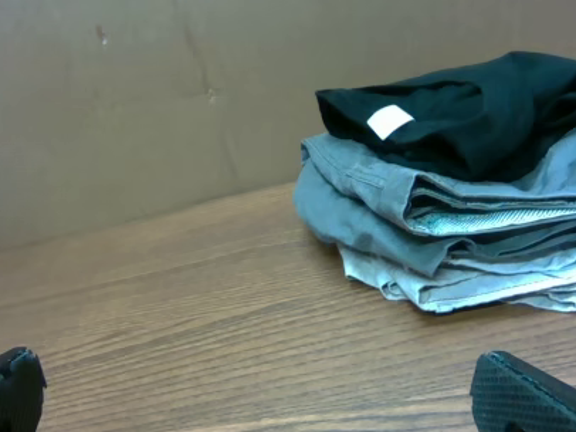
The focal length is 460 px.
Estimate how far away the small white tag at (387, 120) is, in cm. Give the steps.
Actual size ~ 3.3 cm
Edges: (372, 130), (401, 111)
Apparent size = sqrt((401 - 372)**2 + (130 - 111)**2) = 35 px
Depth = focal length * actual size / apparent size = 460 * 3.3 / 35 = 43.4 cm
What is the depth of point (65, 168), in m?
0.642
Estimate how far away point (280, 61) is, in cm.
57.0
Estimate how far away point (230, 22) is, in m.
0.550
